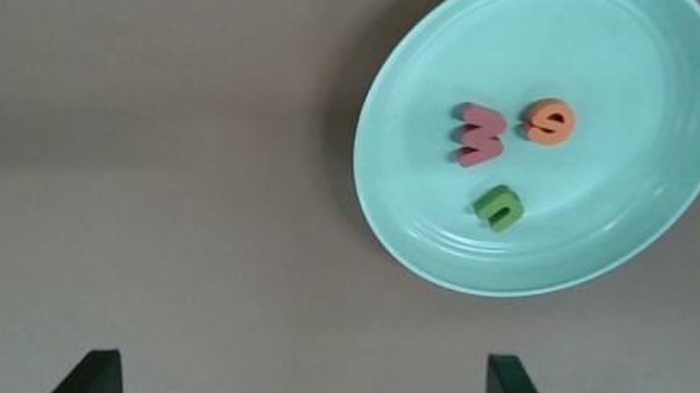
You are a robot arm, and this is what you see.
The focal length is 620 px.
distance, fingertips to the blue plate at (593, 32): 23 cm.
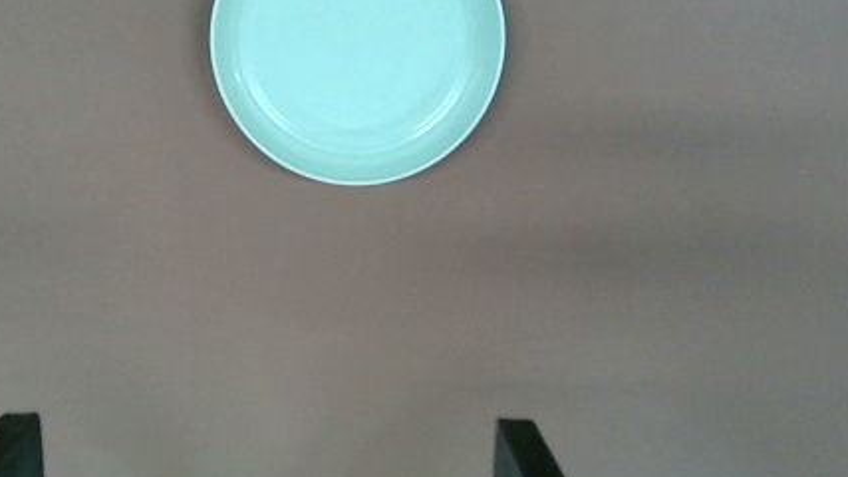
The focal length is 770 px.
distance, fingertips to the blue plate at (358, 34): 40 cm.
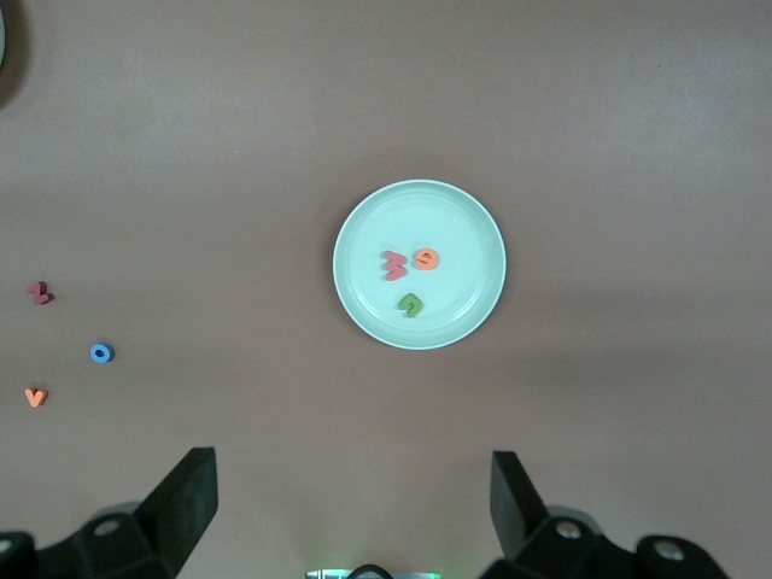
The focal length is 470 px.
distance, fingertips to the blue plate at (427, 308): 41 cm.
